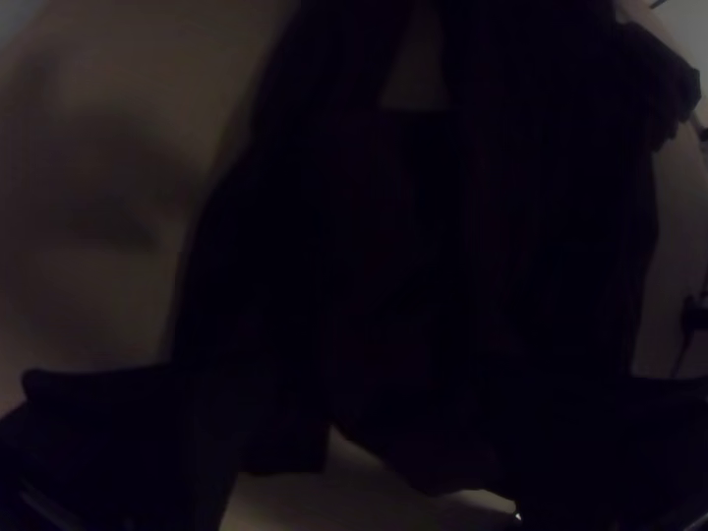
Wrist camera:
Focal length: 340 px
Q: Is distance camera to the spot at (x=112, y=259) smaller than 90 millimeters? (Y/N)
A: N
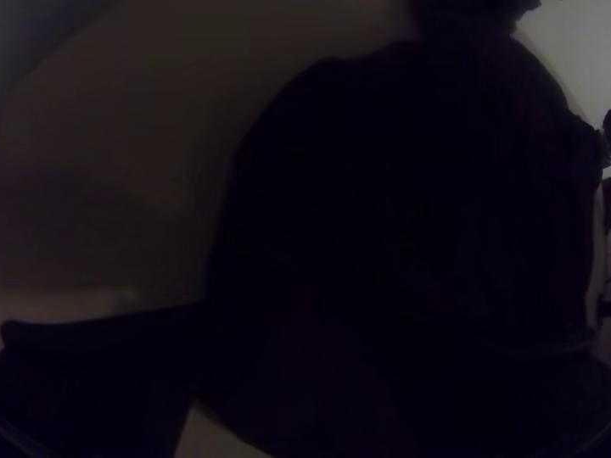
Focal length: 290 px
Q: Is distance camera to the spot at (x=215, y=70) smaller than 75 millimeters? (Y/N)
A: N
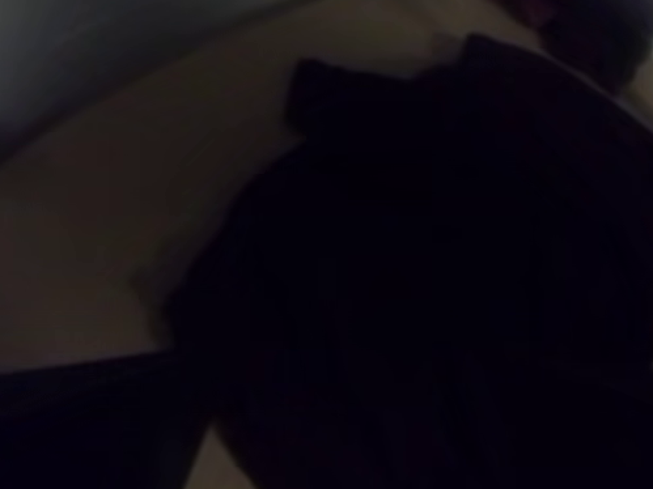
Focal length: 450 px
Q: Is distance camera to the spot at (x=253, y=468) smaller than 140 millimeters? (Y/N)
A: N
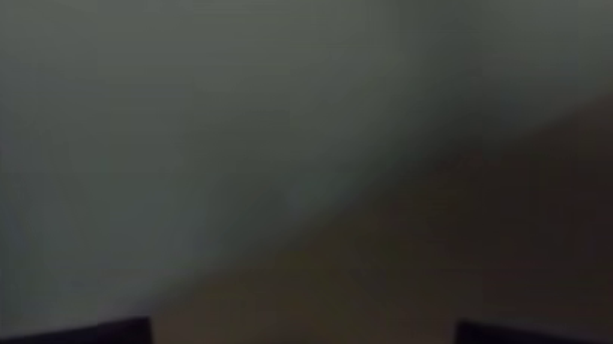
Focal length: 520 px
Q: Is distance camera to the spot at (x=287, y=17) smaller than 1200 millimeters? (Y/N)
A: Y
